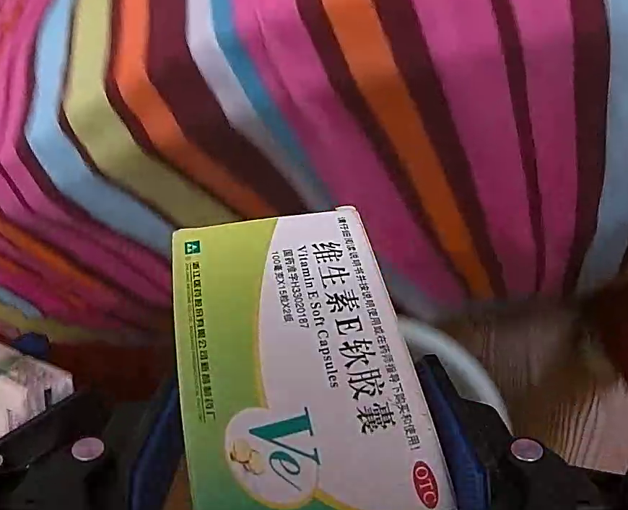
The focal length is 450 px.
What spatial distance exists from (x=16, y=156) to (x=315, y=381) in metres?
0.22

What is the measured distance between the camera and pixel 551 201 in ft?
0.67

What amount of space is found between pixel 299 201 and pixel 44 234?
178 millimetres

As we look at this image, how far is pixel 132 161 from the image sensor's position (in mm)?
196

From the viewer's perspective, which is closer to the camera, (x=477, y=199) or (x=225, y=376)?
(x=225, y=376)

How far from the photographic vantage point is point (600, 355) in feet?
1.47

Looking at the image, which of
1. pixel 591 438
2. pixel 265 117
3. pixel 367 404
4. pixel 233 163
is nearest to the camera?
pixel 367 404

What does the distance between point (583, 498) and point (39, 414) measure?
0.524 ft

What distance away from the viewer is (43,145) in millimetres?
195

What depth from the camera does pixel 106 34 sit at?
0.582 feet

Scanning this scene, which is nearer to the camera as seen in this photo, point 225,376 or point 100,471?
point 100,471

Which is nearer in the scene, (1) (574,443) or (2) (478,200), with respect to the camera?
(2) (478,200)

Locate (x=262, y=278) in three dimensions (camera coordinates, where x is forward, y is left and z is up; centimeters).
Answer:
(10.8, 1.3, -0.6)

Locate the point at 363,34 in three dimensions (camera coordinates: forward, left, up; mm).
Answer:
(137, -17, 75)

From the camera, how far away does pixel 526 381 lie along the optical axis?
49.1 cm

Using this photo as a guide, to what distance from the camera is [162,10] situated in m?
0.16

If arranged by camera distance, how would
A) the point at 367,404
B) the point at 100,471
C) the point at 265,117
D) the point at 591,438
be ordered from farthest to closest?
the point at 591,438, the point at 265,117, the point at 367,404, the point at 100,471

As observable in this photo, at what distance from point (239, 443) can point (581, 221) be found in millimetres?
224

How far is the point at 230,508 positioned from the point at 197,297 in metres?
0.05

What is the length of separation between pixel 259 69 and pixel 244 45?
1.1 centimetres

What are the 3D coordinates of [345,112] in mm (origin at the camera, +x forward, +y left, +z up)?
(163, -12, 54)

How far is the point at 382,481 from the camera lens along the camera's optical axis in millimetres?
80

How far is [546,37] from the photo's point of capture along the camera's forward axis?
0.12 m
